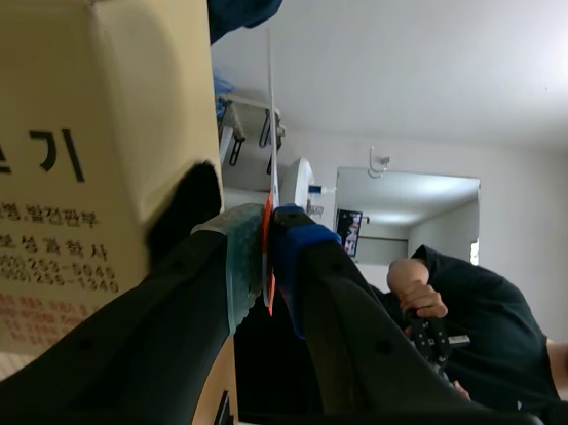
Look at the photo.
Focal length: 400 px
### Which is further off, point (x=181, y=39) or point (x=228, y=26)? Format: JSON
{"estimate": "point (x=228, y=26)"}

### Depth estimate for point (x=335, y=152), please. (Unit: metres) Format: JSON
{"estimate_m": 2.461}

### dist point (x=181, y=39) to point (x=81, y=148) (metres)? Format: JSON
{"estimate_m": 0.065}

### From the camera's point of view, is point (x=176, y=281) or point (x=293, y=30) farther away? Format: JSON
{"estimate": "point (x=293, y=30)"}

